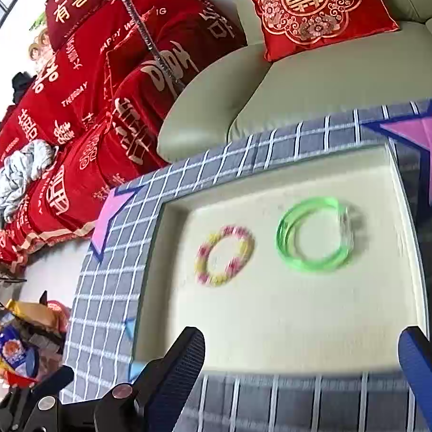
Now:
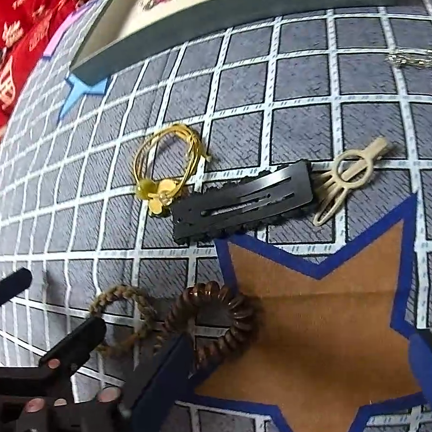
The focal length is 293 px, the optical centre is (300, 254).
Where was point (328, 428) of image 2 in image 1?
out of view
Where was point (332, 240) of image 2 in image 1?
out of view
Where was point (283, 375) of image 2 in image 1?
out of view
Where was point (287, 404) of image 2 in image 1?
out of view
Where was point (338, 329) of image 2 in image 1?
out of view
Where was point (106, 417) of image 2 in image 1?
on the gripper
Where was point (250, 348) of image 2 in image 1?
out of view
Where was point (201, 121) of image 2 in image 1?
out of view
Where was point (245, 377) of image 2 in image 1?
out of view
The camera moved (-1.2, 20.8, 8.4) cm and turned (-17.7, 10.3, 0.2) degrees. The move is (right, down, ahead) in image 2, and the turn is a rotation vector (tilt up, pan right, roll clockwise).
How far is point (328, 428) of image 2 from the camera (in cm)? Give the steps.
Match in image 1: out of view, so can't triangulate
Depth ≈ 12.7 cm
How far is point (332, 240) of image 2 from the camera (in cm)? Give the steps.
Match in image 1: out of view, so can't triangulate
Depth ≈ 14.0 cm
